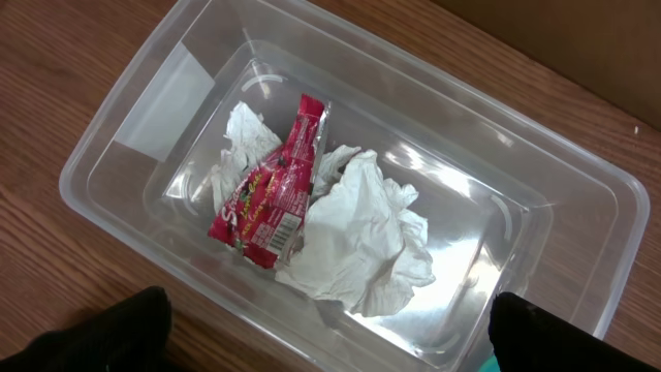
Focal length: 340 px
> The surface at column 511, row 213 to the surface at column 407, row 149, how far?
10.7 cm.
> I want to know how far the surface at column 511, row 213 is from the camera.
29.3 cm.
> what depth is the surface at column 129, row 276 at
29.2 cm.
> Based on this photo, what's the distance between the surface at column 492, row 258 and the surface at column 482, row 76?
17.1 cm.
